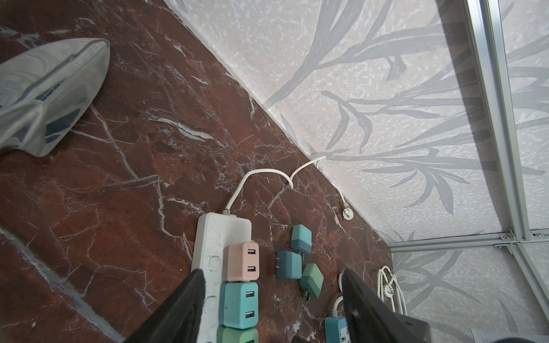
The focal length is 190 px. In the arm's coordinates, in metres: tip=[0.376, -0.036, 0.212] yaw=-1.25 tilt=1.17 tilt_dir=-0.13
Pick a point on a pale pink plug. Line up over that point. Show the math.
Pale pink plug: pixel (243, 260)
Where the gripper would land: (146, 282)
Gap right in the image ≈ 0.075 m
Gap up in the image ≈ 0.023 m
Image right, in the arm's axes = (cos(yaw), sin(yaw)) = (cos(-1.25), sin(-1.25)) = (0.315, -0.949)
Image up, in the arm's axes = (-sin(yaw), cos(yaw)) = (0.949, 0.315)
Move = gap right · image right + gap up · image up = 0.075 · (0.315, -0.949) + 0.023 · (0.949, 0.315) = (0.045, -0.064) m
Target = tip + move = (0.376, -0.036) + (0.045, -0.064) = (0.421, -0.100) m
Length of the move = √(0.045² + (-0.064)²) = 0.078 m
Lined up to begin with (within 0.02 m)? 0.078 ≥ 0.02, so no
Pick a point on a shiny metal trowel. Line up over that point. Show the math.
Shiny metal trowel: pixel (52, 79)
Where the gripper would land: (146, 282)
Gap right in the image ≈ -0.145 m
Gap up in the image ≈ 0.173 m
Image right, in the arm's axes = (cos(yaw), sin(yaw)) = (cos(-1.25), sin(-1.25)) = (0.315, -0.949)
Image up, in the arm's axes = (-sin(yaw), cos(yaw)) = (0.949, 0.315)
Move = gap right · image right + gap up · image up = -0.145 · (0.315, -0.949) + 0.173 · (0.949, 0.315) = (0.119, 0.192) m
Target = tip + move = (0.376, -0.036) + (0.119, 0.192) = (0.495, 0.156) m
Length of the move = √(0.119² + 0.192²) = 0.226 m
Lined up to begin with (within 0.02 m)? 0.226 ≥ 0.02, so no
